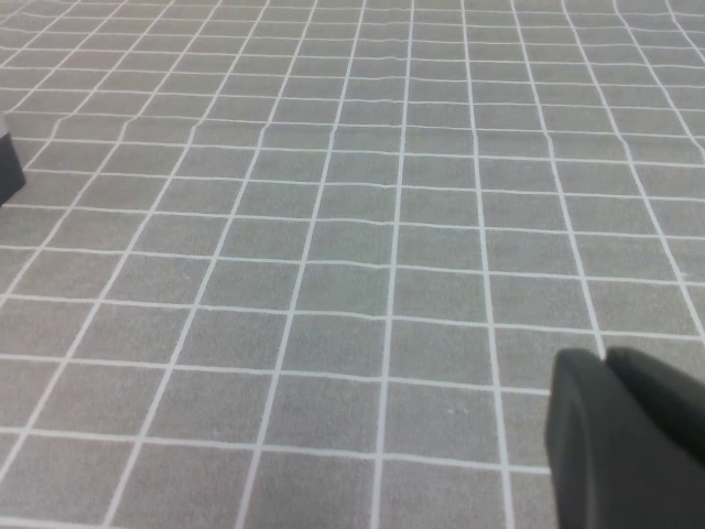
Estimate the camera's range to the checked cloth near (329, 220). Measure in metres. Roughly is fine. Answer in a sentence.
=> Seen from the camera, the checked cloth near (329, 220) lies at a depth of 0.37 metres.
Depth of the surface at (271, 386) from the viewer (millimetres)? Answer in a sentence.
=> The surface at (271, 386) sits 279 millimetres from the camera.
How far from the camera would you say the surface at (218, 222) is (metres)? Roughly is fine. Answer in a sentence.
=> The estimated depth of the surface at (218, 222) from the camera is 0.37 metres.
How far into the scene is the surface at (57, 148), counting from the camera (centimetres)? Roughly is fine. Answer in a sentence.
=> The surface at (57, 148) appears at a camera distance of 44 centimetres.
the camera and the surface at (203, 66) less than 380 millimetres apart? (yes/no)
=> no
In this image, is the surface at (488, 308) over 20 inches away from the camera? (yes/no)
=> no
